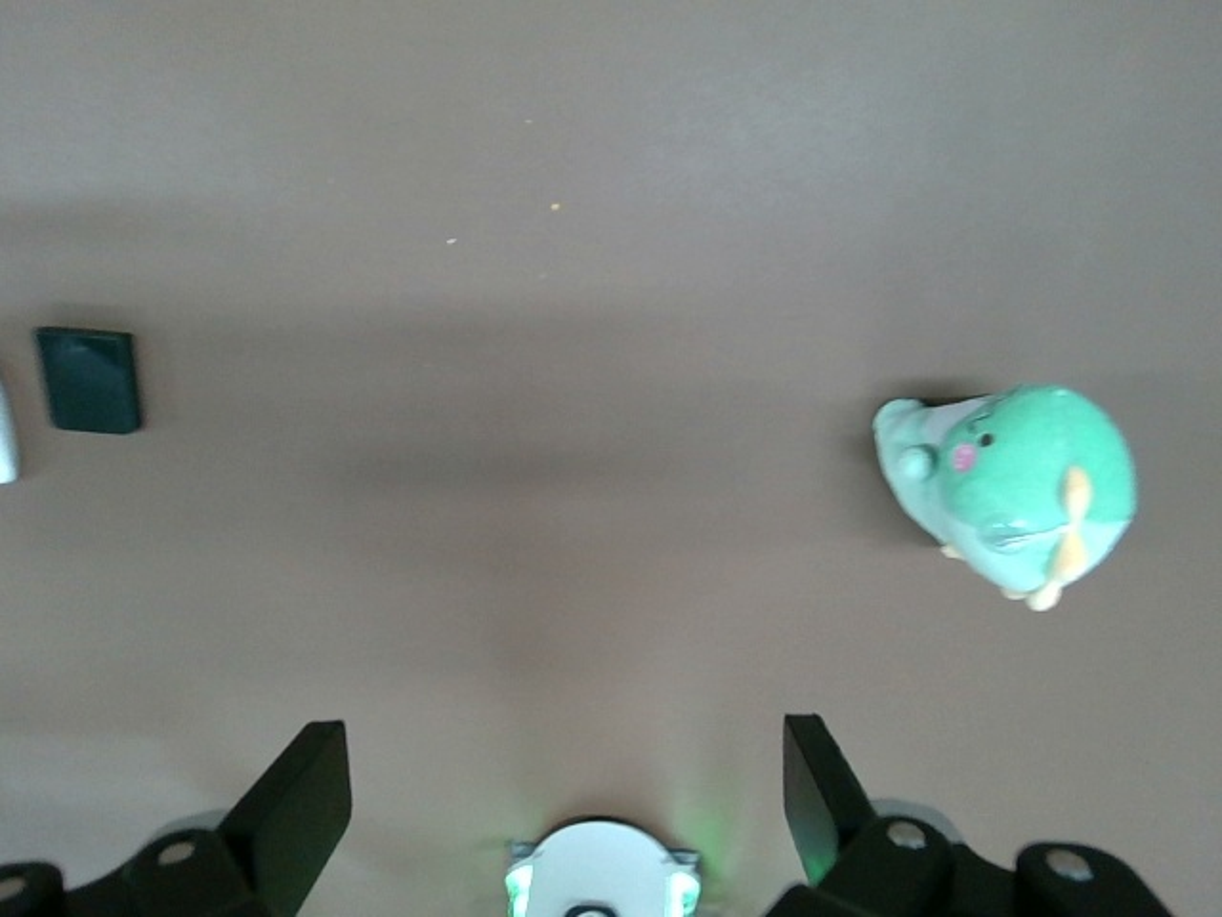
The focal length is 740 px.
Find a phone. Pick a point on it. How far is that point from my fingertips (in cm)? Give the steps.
Where the fingertips would meet: pixel (566, 730), depth ~ 16.4 cm
Phone: pixel (88, 379), depth ~ 58.7 cm
Forward = object depth - fingertip depth = 58.7 - 16.4 = 42.3 cm
Right of the fingertips ~ -41.2 cm
Down from the fingertips ~ -12.6 cm
Straight-line distance = sqrt(forward**2 + right**2 + down**2) = sqrt(42.3**2 + (-41.2)**2 + (-12.6)**2) = 60.4 cm
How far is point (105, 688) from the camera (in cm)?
70.9
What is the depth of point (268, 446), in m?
0.615
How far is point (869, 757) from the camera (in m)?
0.674
